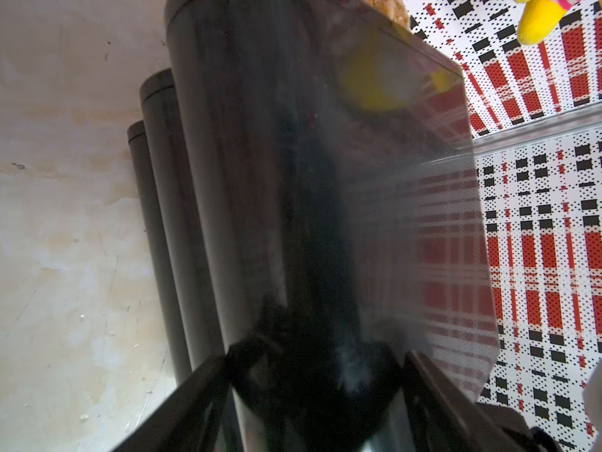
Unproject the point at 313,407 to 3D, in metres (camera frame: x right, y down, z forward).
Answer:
(0.004, 0.048, 0.072)

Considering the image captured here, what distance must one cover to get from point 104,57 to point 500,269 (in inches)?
30.57

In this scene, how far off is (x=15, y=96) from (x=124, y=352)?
0.17 m

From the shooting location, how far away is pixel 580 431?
18.11 inches

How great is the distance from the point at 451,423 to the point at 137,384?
0.714 ft

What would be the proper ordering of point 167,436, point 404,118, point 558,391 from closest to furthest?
1. point 167,436
2. point 404,118
3. point 558,391

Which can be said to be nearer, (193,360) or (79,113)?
(193,360)

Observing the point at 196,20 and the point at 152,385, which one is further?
the point at 152,385

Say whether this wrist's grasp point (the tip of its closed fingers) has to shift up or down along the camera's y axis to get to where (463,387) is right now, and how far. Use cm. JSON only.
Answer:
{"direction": "down", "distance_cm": 2.7}

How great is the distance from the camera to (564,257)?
0.50 m

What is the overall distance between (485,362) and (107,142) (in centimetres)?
29.4

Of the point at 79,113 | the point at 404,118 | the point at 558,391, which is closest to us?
the point at 404,118

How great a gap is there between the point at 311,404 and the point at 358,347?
0.02 meters

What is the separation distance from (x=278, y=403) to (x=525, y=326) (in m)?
0.71

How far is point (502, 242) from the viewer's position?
0.59 metres

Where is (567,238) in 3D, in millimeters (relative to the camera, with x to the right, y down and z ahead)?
(561, 24, 505)

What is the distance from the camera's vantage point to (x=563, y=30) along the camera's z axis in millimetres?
352

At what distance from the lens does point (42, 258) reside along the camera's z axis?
170mm

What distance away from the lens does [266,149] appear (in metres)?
0.08

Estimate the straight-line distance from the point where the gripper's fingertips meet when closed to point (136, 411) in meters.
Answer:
0.18

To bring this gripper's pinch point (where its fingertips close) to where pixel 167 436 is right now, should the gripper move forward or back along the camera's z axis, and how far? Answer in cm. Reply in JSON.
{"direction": "back", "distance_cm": 3.3}

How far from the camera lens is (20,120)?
6.65 inches

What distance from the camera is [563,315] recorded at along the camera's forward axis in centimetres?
49.6

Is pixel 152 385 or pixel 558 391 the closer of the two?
pixel 152 385

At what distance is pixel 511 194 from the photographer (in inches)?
23.15

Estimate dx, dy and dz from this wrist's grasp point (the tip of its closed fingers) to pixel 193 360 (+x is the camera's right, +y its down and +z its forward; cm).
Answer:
(-5.8, 1.3, 3.4)

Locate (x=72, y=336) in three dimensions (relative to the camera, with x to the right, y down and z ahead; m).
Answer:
(-0.152, 0.069, 0.177)
